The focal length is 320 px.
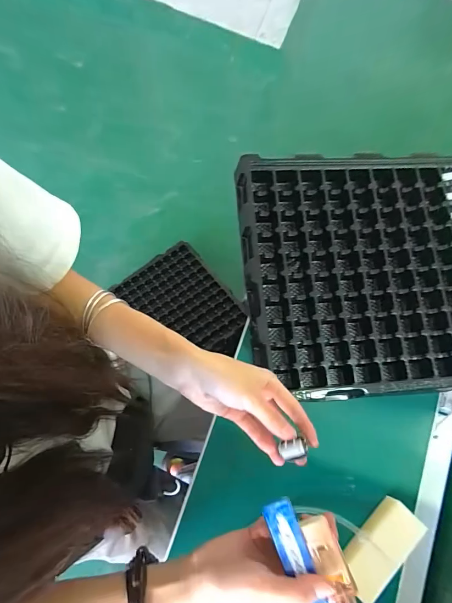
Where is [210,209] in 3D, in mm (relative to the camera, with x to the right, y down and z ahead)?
(-71, -337, 1358)

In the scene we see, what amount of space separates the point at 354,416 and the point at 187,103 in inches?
57.86

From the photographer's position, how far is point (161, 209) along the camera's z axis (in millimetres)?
1336

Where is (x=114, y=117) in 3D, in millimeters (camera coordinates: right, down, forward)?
(-477, -733, 1475)

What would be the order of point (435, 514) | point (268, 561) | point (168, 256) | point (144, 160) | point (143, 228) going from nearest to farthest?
point (268, 561) < point (435, 514) < point (168, 256) < point (143, 228) < point (144, 160)

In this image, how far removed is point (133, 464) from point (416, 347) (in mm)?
433

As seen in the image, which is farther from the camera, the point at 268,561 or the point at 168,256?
the point at 168,256

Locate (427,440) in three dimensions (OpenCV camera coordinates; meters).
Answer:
(0.282, 0.202, 0.437)

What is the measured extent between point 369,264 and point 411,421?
234 mm

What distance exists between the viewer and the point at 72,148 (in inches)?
57.64

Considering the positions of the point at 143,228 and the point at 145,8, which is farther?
the point at 145,8

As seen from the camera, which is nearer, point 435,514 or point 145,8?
point 435,514

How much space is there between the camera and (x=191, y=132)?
148.2cm

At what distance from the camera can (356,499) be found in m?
0.391

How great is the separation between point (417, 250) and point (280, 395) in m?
0.342

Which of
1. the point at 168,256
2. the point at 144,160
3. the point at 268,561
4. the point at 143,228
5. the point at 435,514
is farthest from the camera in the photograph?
the point at 144,160

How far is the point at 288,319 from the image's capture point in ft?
1.446

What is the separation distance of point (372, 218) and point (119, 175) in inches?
47.40

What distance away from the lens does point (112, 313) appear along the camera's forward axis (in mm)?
336

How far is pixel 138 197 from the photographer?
1395 mm

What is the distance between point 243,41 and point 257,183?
1462 millimetres

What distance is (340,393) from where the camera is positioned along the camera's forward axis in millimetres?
419

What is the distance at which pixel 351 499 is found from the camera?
0.391m
